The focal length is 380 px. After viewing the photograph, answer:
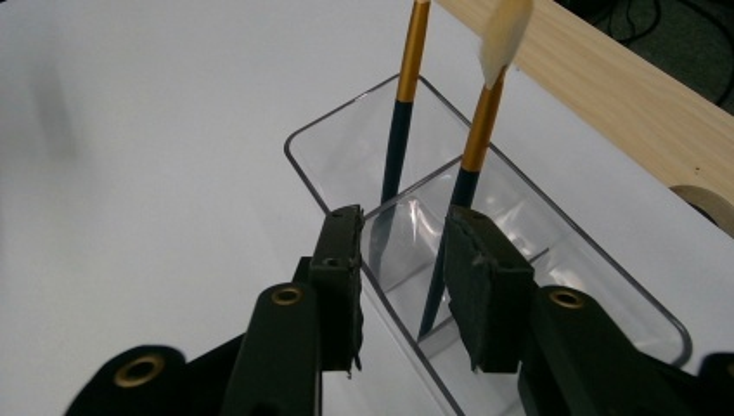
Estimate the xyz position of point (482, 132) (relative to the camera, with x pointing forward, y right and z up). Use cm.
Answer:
(12.5, 3.8, 2.5)

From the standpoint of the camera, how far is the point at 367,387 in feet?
0.633

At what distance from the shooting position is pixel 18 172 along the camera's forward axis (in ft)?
0.990

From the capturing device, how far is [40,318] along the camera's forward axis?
9.39 inches

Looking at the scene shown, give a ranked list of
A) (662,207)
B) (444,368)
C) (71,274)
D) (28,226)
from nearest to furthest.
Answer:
1. (444,368)
2. (662,207)
3. (71,274)
4. (28,226)

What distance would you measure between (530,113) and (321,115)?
0.151 meters

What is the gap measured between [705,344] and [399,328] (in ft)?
0.495

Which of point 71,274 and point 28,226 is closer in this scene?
point 71,274

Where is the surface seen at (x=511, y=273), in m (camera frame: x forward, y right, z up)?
(0.071, 0.027, -0.012)

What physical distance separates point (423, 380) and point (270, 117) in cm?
21.4

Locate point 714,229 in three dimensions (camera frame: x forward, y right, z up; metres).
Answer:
(0.209, 0.194, -0.012)

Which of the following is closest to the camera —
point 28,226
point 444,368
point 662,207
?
point 444,368

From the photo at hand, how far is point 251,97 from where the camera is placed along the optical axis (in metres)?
0.304

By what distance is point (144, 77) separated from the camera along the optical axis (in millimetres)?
336

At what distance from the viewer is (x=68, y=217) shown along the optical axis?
0.274 m

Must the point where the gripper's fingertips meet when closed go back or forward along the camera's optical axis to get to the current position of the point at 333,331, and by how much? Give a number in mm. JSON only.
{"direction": "back", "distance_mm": 38}

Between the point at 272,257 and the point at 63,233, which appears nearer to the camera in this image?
the point at 272,257

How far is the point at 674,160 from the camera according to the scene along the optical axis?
26.3 centimetres

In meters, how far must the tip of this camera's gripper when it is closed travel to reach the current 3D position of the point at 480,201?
0.138

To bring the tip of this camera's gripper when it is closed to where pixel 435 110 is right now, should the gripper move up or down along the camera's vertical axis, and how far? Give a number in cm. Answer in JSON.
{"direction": "up", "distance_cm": 7.7}

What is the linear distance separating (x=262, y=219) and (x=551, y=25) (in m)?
0.303

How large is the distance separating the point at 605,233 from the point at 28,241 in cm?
38.5

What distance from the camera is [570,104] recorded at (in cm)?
29.4

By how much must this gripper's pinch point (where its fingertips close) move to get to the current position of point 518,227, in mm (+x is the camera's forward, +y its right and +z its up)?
(111, 81, -5)

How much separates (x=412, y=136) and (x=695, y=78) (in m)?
1.592

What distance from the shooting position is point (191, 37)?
35.4 centimetres
